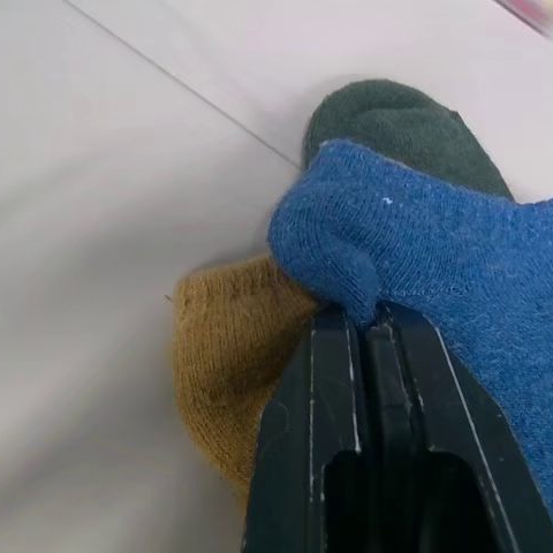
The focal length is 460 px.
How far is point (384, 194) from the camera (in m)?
0.098
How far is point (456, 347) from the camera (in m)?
0.099
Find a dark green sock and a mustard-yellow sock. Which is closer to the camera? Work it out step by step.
Dark green sock: pixel (401, 128), depth ≈ 15.0 cm
Mustard-yellow sock: pixel (227, 346), depth ≈ 9.3 cm
Depths: 9.3 < 15.0
Closer: mustard-yellow sock
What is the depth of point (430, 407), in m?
0.062
